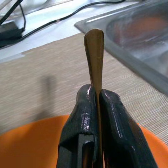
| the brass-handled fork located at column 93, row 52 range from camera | 10.7 cm. |
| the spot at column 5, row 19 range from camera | 31.7 cm. |
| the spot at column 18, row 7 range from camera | 33.8 cm. |
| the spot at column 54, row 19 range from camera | 40.2 cm. |
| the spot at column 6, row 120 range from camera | 19.0 cm. |
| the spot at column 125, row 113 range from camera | 7.0 cm. |
